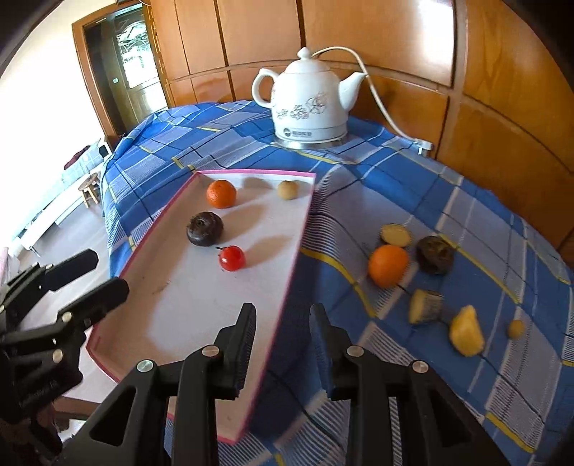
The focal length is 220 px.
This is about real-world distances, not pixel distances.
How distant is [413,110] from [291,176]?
33.4cm

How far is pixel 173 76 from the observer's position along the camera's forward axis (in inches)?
35.09

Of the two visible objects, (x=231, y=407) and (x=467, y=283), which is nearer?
(x=231, y=407)

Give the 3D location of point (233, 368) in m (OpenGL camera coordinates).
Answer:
(-0.017, -0.042, -0.069)

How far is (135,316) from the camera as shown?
199mm

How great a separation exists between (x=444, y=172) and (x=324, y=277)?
0.35m

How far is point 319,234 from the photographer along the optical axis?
8.95 inches

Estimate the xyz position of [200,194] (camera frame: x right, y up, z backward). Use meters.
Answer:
(-0.126, 0.086, -0.314)

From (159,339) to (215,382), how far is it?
16.2 cm

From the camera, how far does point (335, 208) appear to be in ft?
0.82

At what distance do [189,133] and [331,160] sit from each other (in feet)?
1.49

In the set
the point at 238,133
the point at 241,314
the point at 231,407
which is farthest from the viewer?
the point at 238,133

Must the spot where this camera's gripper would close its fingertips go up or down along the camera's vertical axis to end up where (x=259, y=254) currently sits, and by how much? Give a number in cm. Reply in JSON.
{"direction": "up", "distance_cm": 3.2}

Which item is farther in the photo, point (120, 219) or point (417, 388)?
point (120, 219)

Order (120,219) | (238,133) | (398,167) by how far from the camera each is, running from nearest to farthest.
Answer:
(120,219) < (398,167) < (238,133)

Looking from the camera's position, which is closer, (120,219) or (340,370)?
(340,370)

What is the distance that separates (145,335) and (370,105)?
592 mm

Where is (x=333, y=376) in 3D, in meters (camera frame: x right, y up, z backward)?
(0.018, -0.046, -0.069)

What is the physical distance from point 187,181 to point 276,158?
15.7 cm

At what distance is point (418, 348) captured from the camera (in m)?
0.16

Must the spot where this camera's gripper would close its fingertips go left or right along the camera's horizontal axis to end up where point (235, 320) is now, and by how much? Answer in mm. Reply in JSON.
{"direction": "left", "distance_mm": 44}

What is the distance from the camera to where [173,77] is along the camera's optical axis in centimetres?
89.8

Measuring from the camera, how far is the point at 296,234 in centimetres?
24.7

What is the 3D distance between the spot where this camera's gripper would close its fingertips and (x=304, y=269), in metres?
0.08

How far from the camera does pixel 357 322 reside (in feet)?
0.57

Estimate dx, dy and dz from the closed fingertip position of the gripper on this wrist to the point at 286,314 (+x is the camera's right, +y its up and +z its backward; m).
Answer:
(0.002, -0.019, -0.056)

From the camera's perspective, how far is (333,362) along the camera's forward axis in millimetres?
74
